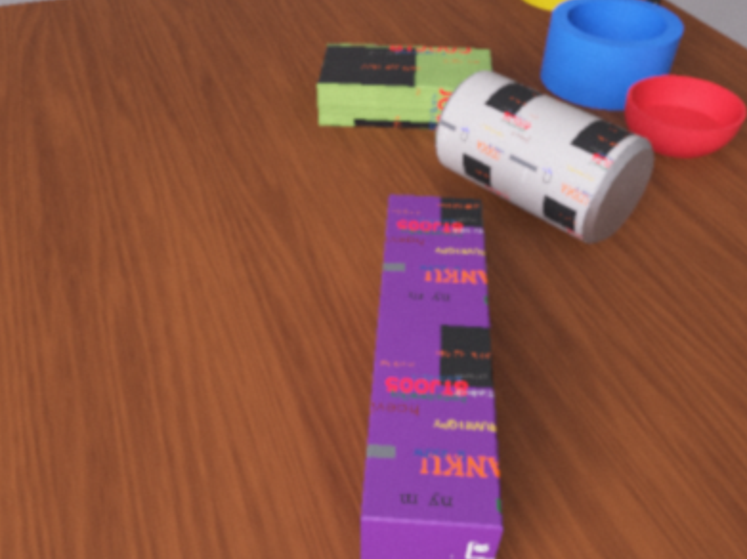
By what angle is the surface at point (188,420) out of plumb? 90°.
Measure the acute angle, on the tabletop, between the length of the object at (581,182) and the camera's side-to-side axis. 46°.
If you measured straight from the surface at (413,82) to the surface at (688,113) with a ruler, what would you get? 21.1 centimetres.
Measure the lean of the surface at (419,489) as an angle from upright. 90°.
